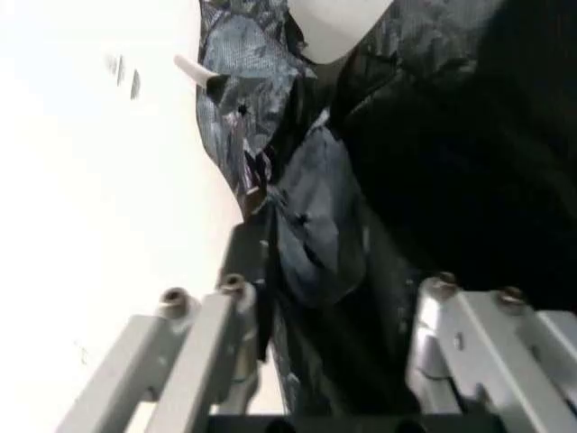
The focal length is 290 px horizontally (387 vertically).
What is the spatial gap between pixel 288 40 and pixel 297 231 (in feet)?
0.205

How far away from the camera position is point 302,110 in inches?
5.01

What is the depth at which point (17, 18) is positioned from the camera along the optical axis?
21.4 centimetres

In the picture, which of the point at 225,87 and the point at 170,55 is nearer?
the point at 225,87

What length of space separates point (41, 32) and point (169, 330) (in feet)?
0.756

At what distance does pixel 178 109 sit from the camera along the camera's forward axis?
19.2cm

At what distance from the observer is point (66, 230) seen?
281mm

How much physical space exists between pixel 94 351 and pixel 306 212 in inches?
13.30

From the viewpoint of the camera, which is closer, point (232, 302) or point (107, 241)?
point (232, 302)

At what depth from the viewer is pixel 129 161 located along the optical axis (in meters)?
0.223

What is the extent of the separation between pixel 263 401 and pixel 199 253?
121 mm

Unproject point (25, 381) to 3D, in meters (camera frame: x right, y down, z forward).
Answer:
(-0.387, 0.179, 0.437)

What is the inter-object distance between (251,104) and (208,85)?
2.4 centimetres

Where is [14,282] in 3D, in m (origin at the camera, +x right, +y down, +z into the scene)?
(-0.324, 0.056, 0.351)

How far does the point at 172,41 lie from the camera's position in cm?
17.7

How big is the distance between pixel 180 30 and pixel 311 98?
0.096 meters

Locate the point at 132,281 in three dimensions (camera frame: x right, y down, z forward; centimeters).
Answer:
(-14.1, 4.2, 27.2)

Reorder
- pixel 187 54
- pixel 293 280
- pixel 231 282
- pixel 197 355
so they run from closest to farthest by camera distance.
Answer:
pixel 197 355
pixel 231 282
pixel 293 280
pixel 187 54

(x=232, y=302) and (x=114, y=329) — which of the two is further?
(x=114, y=329)

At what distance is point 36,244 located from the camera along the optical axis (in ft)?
1.012

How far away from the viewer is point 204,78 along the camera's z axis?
0.137m

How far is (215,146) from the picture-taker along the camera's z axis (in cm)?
14.4

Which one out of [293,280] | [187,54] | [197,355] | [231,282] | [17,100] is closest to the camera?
[197,355]
